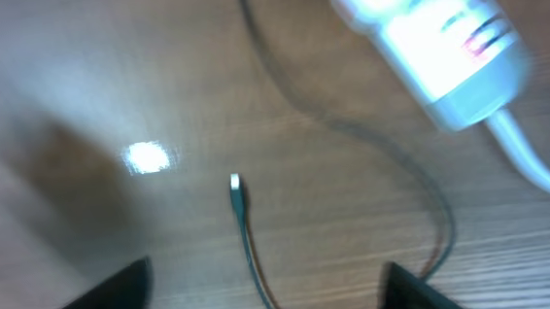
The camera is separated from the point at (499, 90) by 229 mm.
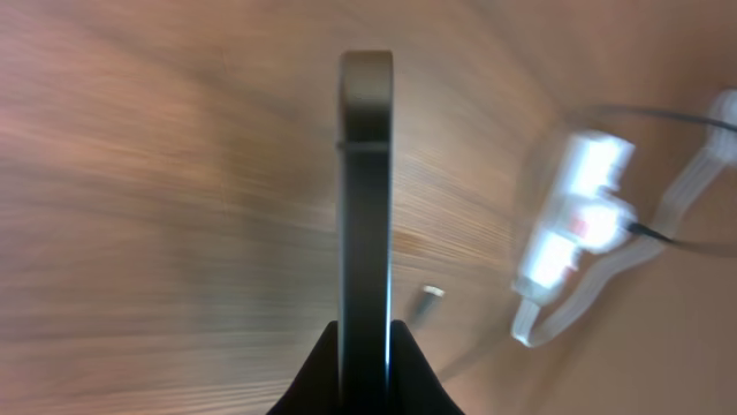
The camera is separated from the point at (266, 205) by 198 mm.
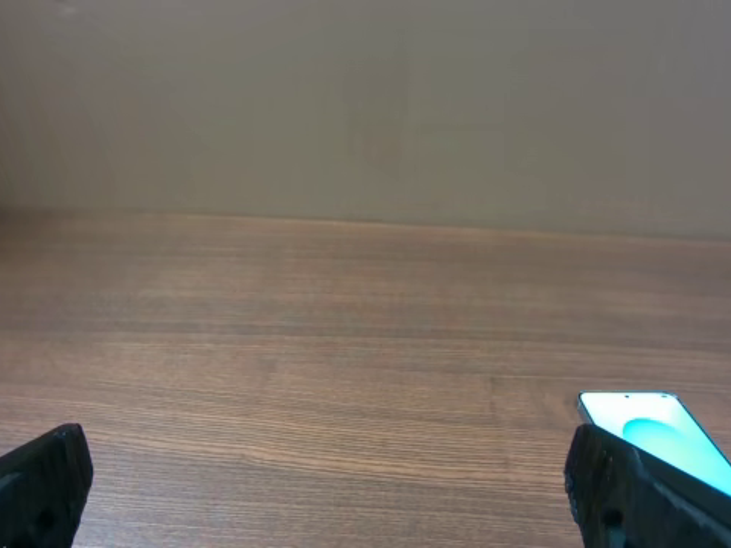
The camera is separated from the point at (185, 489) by 282 mm.
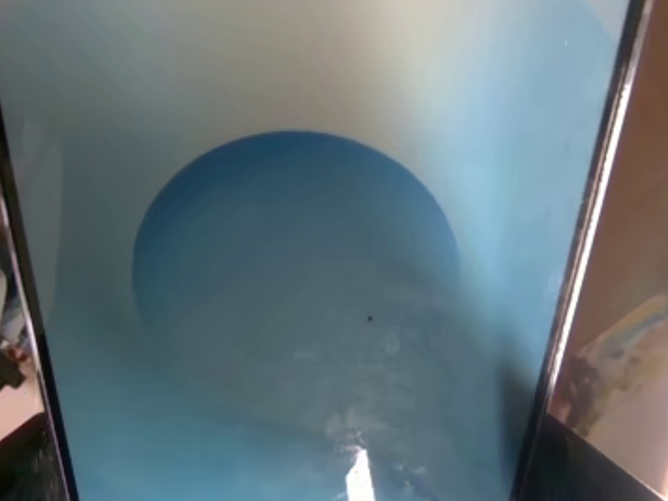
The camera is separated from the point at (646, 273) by 983 mm.
